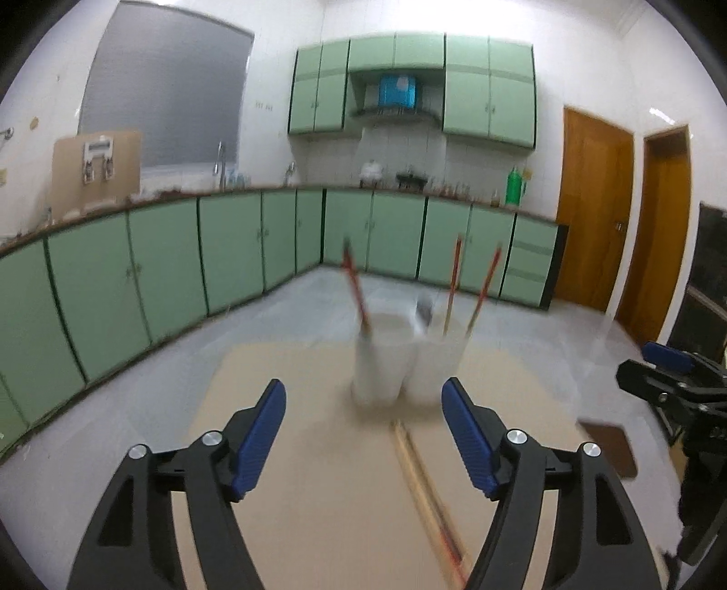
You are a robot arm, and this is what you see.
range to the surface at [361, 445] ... 0.3 metres.
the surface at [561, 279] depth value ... 2.3 metres.
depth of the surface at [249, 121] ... 1.9 metres.
